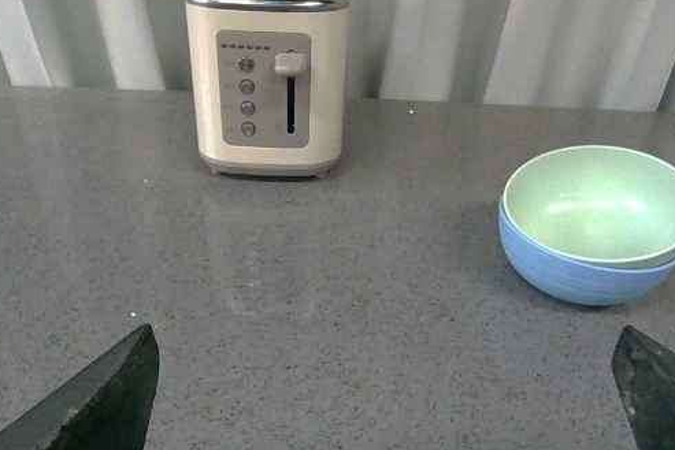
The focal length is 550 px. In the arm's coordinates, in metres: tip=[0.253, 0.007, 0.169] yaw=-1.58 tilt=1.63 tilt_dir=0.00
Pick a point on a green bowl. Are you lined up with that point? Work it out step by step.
Green bowl: at (600, 203)
Spot straight below the gripper: below the image
Gap right in the image ≈ 0.222 m
Gap up in the image ≈ 0.338 m
Image right, in the arm's axes = (cos(yaw), sin(yaw)) = (cos(-1.58), sin(-1.58)) = (-0.009, -1.000)
Image up, in the arm's axes = (-sin(yaw), cos(yaw)) = (1.000, -0.009)
Move = gap right × image right + gap up × image up = 0.222 × (-0.009, -1.000) + 0.338 × (1.000, -0.009) = (0.336, -0.225) m
Goal = tip + move = (0.253, 0.007) + (0.336, -0.225) = (0.589, -0.218) m
Length of the move = √(0.336² + (-0.225)²) = 0.404 m
Lined up (within 0.02 m)? 0.404 ≥ 0.02, so no
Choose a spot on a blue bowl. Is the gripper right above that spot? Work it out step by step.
Blue bowl: at (583, 274)
Spot straight below the gripper: below the image
Gap right in the image ≈ 0.165 m
Gap up in the image ≈ 0.232 m
Image right, in the arm's axes = (cos(yaw), sin(yaw)) = (cos(-1.58), sin(-1.58)) = (-0.009, -1.000)
Image up, in the arm's axes = (-sin(yaw), cos(yaw)) = (1.000, -0.009)
Move = gap right × image right + gap up × image up = 0.165 × (-0.009, -1.000) + 0.232 × (1.000, -0.009) = (0.231, -0.167) m
Goal = tip + move = (0.253, 0.007) + (0.231, -0.167) = (0.484, -0.160) m
Length of the move = √(0.231² + (-0.167)²) = 0.285 m
Lined up (within 0.02 m)? 0.285 ≥ 0.02, so no
